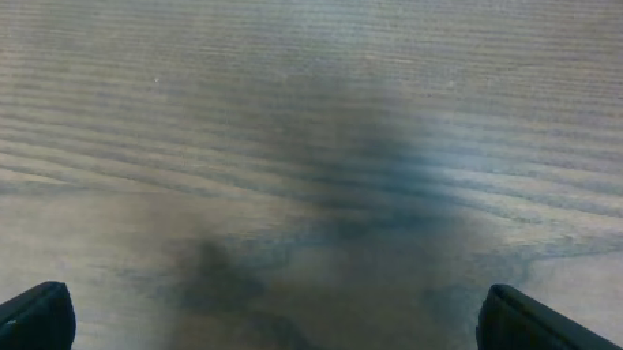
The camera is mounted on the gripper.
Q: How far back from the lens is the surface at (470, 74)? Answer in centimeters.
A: 22 centimeters
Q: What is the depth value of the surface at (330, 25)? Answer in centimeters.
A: 23 centimeters
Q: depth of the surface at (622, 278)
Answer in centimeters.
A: 18 centimeters
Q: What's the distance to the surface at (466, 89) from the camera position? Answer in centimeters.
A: 21 centimeters
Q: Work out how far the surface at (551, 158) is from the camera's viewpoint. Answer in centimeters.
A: 20 centimeters
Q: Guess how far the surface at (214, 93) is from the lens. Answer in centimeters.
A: 21 centimeters
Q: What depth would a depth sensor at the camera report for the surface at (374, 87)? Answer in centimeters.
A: 21 centimeters
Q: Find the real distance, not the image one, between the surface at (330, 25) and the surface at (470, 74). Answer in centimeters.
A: 7 centimeters
